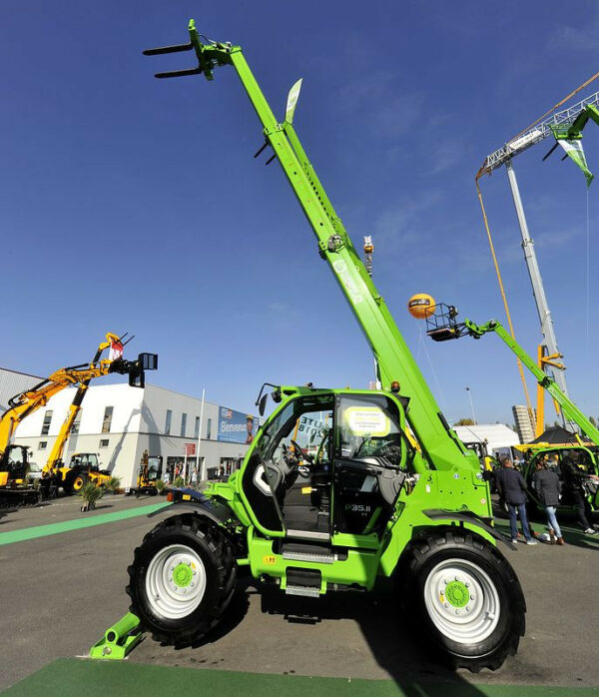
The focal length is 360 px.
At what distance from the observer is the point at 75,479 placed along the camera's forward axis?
20172 mm

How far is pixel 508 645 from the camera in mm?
3076

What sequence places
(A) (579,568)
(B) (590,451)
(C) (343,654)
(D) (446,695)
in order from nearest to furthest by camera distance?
1. (D) (446,695)
2. (C) (343,654)
3. (A) (579,568)
4. (B) (590,451)

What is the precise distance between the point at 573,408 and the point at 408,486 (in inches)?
459

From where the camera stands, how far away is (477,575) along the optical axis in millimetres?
3338

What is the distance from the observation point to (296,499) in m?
4.58

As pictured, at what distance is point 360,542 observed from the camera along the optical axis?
3650 millimetres

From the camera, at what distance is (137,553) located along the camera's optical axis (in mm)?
3732

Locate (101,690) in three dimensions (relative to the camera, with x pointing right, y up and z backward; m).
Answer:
(-1.51, -2.61, -2.77)

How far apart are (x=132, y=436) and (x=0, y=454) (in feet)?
35.8

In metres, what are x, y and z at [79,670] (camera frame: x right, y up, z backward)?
(-1.85, -2.71, -3.05)

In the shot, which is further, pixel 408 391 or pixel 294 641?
pixel 408 391

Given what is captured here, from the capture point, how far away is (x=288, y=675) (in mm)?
3012

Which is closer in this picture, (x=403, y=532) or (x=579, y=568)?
(x=403, y=532)

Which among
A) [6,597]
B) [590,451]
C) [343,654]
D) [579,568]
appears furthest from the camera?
[590,451]

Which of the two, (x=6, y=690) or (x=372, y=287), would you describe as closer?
(x=6, y=690)

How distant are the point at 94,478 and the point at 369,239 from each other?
20.2 meters

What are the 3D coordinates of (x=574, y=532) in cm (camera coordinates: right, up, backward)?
(683, -458, -901)

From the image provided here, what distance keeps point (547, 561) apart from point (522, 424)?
51710mm

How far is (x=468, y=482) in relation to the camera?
417 cm

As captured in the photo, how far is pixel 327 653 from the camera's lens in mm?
3359

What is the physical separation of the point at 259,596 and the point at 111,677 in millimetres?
2195

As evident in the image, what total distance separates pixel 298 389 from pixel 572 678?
341 cm
